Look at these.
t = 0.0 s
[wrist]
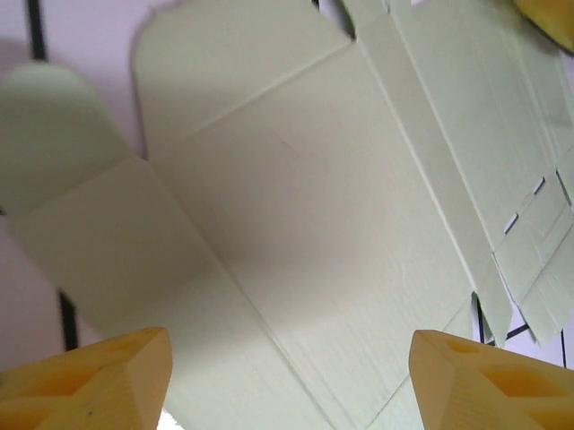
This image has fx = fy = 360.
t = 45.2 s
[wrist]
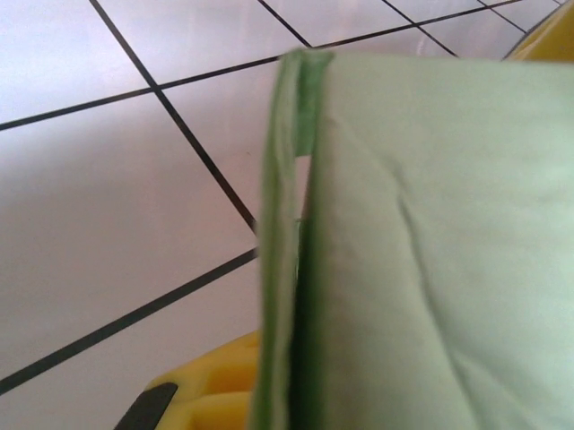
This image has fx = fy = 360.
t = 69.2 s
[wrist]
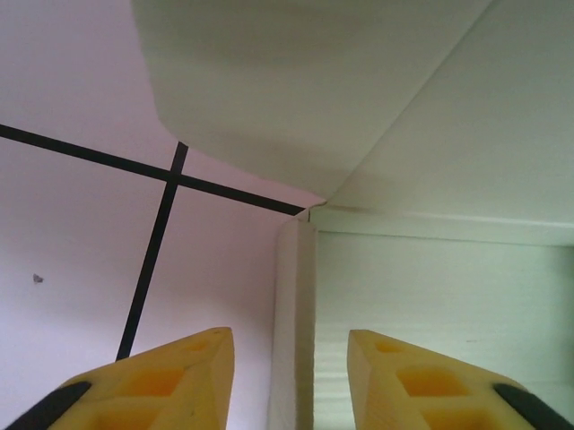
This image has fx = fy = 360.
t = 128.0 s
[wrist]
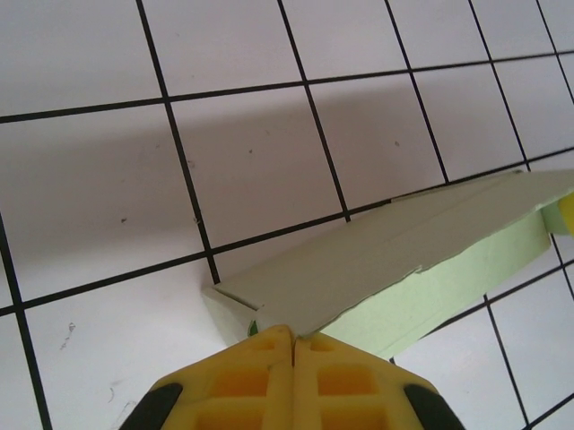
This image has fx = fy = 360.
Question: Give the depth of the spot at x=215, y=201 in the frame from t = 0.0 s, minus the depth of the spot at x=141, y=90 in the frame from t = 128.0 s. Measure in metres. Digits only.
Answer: -0.094

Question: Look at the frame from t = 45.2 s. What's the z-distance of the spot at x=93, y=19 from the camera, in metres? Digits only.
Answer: 0.194

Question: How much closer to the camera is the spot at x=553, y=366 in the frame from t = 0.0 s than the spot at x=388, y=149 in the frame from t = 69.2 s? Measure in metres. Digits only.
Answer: 0.067

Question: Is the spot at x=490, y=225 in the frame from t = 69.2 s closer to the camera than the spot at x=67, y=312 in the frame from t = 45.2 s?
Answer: No

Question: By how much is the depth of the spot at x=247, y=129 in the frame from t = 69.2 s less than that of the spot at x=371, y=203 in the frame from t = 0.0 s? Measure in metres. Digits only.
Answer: 0.033

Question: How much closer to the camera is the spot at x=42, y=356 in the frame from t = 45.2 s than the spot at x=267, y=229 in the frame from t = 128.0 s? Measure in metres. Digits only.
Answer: 0.128

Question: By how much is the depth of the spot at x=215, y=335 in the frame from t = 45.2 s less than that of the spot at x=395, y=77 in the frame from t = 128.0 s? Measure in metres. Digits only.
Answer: 0.174

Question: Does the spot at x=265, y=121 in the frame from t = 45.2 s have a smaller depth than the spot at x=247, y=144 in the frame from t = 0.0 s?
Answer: No

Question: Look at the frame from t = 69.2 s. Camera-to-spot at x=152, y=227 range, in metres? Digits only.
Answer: 0.123

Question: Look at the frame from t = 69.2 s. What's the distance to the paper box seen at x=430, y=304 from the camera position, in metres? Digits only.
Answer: 0.140

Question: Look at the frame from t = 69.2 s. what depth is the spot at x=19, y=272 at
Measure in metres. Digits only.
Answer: 0.114

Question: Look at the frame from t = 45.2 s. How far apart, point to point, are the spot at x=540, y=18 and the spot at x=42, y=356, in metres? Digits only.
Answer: 0.425

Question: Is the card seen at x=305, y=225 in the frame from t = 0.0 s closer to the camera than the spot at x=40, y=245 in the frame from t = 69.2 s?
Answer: No

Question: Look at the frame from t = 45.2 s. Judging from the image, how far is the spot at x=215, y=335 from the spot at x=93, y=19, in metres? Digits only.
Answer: 0.187

